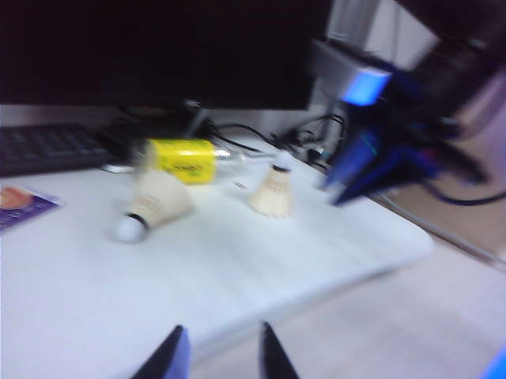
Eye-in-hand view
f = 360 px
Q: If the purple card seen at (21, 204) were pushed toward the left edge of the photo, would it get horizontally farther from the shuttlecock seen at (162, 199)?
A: Yes.
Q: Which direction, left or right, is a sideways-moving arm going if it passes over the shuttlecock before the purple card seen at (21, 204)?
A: Left.
